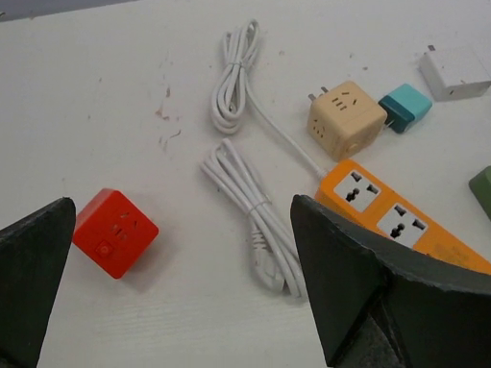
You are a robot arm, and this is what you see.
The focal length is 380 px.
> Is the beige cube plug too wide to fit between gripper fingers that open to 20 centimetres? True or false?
false
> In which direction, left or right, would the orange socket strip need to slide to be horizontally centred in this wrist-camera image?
left
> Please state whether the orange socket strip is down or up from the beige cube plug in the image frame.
down
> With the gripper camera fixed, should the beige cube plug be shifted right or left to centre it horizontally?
left
